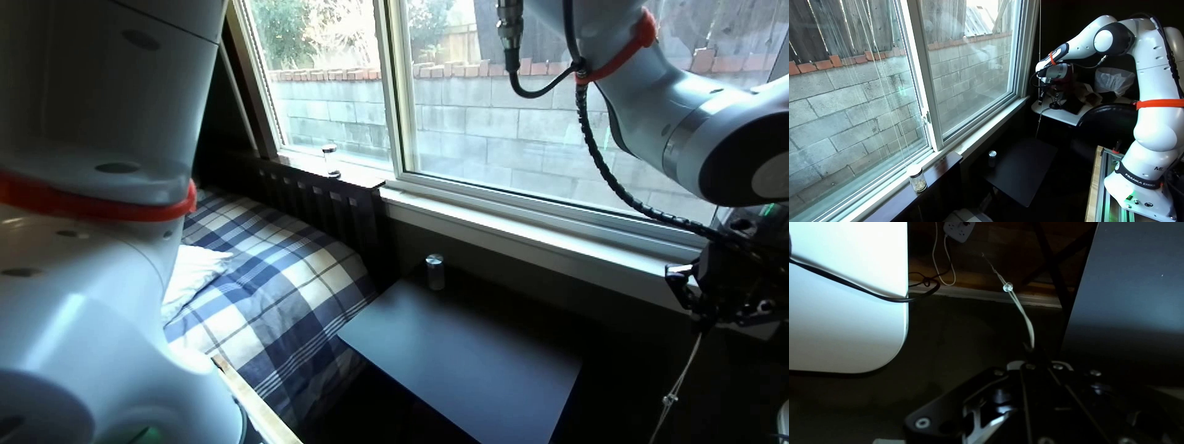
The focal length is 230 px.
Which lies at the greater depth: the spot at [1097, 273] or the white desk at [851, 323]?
the spot at [1097, 273]

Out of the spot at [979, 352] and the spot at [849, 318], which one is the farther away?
The spot at [979, 352] lies farther out.

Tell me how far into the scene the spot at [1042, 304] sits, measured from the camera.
Roughly 1001 mm.

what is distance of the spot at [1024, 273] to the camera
About 1005 mm.

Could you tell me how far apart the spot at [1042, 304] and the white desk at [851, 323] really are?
835 mm or so.

